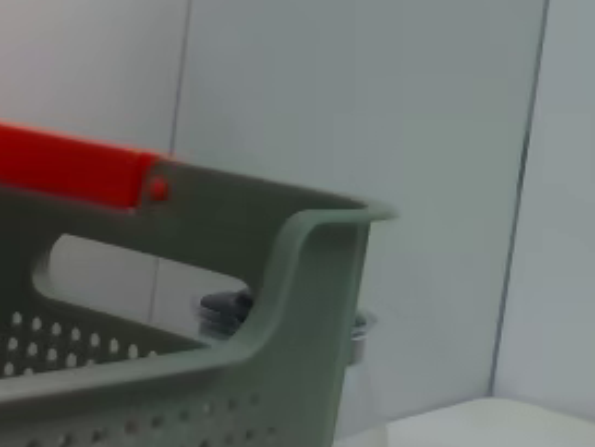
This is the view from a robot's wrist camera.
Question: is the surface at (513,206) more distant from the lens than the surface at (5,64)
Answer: yes

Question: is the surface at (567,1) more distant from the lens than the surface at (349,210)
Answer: yes

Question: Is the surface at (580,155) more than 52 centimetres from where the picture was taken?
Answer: yes

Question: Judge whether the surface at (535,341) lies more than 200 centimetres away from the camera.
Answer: no

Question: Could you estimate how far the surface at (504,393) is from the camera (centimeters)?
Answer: I'd estimate 104.0 centimetres.

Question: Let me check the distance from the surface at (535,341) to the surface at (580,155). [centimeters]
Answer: 14.8 centimetres

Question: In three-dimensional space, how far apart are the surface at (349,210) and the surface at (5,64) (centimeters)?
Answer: The distance is about 26.8 centimetres.

